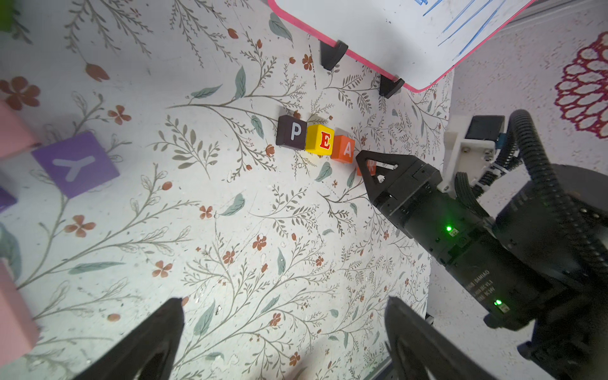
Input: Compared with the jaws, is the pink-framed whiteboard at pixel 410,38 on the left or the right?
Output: Right.
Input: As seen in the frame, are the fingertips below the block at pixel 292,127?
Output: Yes.
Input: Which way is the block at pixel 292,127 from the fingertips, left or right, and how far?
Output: 0.003 m right.
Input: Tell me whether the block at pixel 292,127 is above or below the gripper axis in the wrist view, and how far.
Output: 0.040 m up.
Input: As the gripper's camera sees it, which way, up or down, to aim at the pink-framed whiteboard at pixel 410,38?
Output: Up.
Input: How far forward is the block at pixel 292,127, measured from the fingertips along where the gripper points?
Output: 0.168 m.
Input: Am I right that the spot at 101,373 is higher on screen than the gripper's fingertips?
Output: No.
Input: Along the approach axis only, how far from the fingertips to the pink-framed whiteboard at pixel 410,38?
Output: 0.255 m.
